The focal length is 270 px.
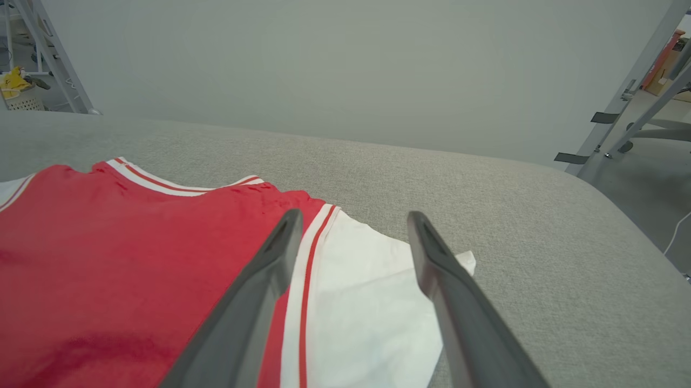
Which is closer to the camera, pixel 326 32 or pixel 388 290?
pixel 388 290

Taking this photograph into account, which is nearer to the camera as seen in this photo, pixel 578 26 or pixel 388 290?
pixel 388 290

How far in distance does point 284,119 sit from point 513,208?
490 millimetres

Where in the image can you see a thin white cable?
(670, 243)

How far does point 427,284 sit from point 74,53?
91.3 cm

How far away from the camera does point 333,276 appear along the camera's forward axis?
19.1cm

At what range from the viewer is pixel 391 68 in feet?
1.632

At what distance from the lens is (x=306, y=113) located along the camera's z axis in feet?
1.918

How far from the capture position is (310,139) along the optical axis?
38.6 centimetres

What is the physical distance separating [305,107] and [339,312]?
0.490m

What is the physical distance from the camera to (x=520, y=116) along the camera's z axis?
1.669 ft

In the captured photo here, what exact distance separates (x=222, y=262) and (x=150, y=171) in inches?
6.52

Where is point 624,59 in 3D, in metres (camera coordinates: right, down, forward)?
(0.467, -0.224, 0.417)

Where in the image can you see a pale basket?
(24, 101)

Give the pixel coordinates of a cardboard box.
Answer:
(662, 84)

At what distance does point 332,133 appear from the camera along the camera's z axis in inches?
23.71

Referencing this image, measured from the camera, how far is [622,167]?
1147 mm

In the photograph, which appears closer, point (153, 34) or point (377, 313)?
point (377, 313)

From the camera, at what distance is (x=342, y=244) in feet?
0.696

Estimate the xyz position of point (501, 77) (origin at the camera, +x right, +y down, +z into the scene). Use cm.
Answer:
(28.2, -20.9, 47.3)

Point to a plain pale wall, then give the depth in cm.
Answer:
[324,64], 51.3 cm

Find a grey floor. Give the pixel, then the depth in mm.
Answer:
(632, 182), 1074 mm
